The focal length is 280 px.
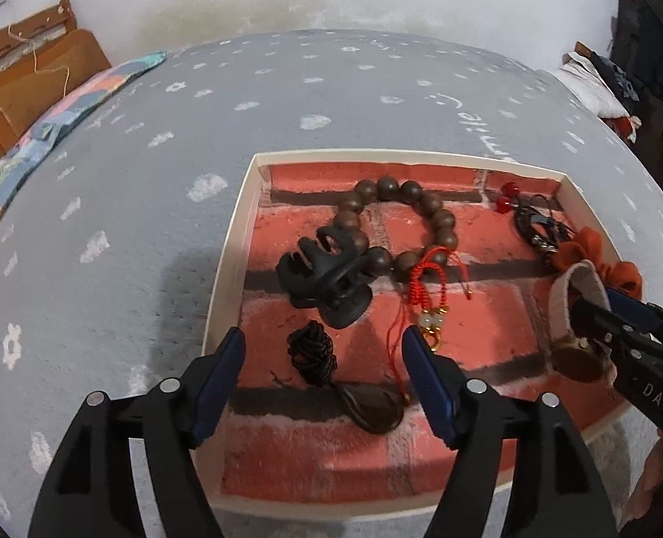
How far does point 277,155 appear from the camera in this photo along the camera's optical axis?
21.2cm

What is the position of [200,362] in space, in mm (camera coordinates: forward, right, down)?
(83, -44, 32)

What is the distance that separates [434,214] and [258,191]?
5.53 inches

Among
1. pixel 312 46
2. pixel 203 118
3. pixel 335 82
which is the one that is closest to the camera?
pixel 203 118

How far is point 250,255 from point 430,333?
0.428 ft

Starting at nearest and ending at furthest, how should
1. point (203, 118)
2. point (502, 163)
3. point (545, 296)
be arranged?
point (545, 296), point (502, 163), point (203, 118)

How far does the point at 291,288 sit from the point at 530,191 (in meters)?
0.27

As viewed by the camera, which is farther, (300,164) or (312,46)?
(312,46)

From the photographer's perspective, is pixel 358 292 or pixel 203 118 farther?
pixel 203 118

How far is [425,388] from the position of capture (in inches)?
3.43

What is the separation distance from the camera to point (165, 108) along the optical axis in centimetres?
38.2

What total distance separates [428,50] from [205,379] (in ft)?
3.26

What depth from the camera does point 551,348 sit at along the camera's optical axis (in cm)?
14.4

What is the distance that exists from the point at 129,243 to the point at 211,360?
0.609 feet

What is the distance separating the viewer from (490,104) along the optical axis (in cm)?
39.0

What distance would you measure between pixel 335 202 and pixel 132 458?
0.784 ft

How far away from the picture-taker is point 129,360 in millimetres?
141

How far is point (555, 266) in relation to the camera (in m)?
0.17

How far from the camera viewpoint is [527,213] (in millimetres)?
208

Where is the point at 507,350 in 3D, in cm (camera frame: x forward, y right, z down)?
(14.8, 11.4, 5.3)

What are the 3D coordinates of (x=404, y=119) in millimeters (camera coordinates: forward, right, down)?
(319, 97, -196)

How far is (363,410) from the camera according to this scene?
13.2cm

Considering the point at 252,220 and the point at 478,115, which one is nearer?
the point at 252,220
